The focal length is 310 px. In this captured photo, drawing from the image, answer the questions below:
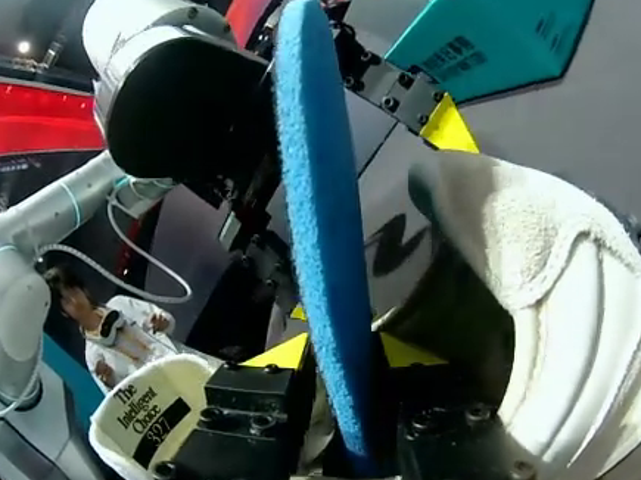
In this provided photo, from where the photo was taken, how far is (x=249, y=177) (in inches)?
6.34

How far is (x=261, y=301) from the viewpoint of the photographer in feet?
8.811

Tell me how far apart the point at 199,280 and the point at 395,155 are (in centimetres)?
240.7

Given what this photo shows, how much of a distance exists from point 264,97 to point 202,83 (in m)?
0.034

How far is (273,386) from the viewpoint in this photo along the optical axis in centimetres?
8.1

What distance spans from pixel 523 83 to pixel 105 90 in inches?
14.69

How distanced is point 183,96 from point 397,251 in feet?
0.995

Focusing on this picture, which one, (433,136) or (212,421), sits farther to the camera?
(433,136)

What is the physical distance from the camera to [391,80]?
0.116 m

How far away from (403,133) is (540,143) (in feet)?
1.655

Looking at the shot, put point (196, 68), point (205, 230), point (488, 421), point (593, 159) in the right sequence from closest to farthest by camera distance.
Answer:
point (488, 421) → point (196, 68) → point (593, 159) → point (205, 230)

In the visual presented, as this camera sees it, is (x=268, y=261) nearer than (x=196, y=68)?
No

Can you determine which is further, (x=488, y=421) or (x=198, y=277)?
(x=198, y=277)

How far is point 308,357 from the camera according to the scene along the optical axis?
0.332 feet

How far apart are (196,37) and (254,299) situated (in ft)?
8.870

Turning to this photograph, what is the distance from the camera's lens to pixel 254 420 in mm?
69

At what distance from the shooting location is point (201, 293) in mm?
2658

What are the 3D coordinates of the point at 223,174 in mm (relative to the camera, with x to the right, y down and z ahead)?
(-54, -35, 163)

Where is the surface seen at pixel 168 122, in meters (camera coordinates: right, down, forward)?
(-0.065, -0.048, 0.114)

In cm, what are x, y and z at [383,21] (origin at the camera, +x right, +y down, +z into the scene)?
(14.2, -51.9, 60.0)

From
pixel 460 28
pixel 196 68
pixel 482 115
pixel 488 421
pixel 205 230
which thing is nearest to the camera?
pixel 488 421

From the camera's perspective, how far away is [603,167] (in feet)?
0.436

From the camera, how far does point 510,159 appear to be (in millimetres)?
240
